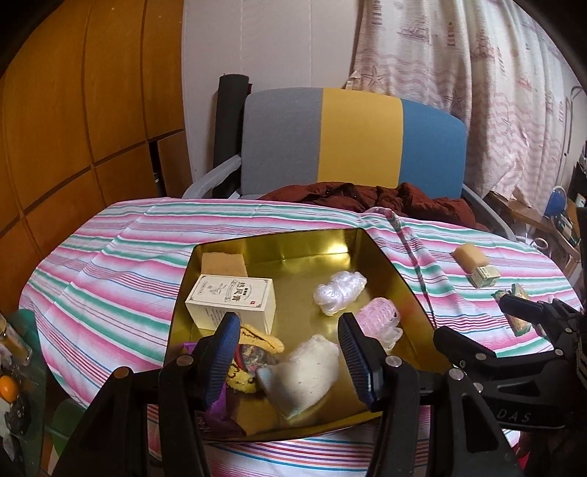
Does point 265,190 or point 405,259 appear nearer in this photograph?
point 405,259

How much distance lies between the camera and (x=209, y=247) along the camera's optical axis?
333 millimetres

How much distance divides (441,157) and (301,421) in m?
1.141

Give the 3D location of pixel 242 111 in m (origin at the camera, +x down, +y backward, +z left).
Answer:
(-0.751, -0.979, 0.236)

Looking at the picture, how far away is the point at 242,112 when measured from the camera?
982 mm

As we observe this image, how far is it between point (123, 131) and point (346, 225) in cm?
104.8

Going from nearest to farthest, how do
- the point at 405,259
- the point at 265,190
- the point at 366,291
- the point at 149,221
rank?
the point at 366,291 → the point at 405,259 → the point at 149,221 → the point at 265,190

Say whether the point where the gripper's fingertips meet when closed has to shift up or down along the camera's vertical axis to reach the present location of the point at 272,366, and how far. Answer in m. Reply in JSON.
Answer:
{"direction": "down", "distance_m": 0.058}

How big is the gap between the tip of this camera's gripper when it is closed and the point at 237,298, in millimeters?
123

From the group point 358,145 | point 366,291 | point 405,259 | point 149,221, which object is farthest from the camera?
point 358,145

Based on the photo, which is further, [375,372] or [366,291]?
[366,291]

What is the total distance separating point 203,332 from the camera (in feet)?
0.845

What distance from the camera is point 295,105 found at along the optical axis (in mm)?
866

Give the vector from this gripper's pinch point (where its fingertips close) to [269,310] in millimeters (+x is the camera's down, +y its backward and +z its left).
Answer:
(27, -123, 21)

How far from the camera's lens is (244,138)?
0.970m

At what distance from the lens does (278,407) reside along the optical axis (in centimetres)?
15.5

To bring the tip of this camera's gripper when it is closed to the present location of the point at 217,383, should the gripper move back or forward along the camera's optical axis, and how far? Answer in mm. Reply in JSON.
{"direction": "back", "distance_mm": 57}

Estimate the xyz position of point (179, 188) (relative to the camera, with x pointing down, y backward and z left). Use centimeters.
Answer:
(-43.1, -126.9, 68.8)

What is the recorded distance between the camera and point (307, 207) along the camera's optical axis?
528 mm

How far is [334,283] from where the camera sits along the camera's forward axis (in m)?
0.281

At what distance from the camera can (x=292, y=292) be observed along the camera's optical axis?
1.038 ft

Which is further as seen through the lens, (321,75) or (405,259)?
(321,75)

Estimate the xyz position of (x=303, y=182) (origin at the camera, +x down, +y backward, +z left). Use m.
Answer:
(-0.340, -1.002, -0.071)

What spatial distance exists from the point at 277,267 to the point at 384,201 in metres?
0.620

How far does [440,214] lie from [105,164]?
1.265m

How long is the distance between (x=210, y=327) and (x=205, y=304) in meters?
0.040

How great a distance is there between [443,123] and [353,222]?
864 millimetres
